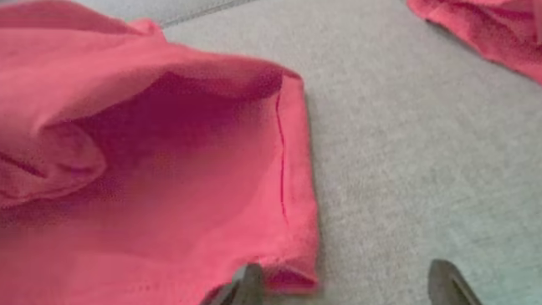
Of the point at (x=125, y=227) and the point at (x=241, y=245), the shallower in depth is the point at (x=241, y=245).
Of the point at (x=481, y=246) and the red hem located at (x=138, y=242), the shallower in depth is the point at (x=481, y=246).
Of the point at (x=481, y=104) and the point at (x=419, y=224), the shallower in depth is the point at (x=419, y=224).
Along the camera's viewing axis, the point at (x=535, y=97) is 14.3 cm out.
The direct distance between the point at (x=241, y=245) and the red hem located at (x=138, y=242) works out to 3.9 cm.
The straight-line distance between the point at (x=481, y=104) and the point at (x=481, y=246) is 6.5 cm.
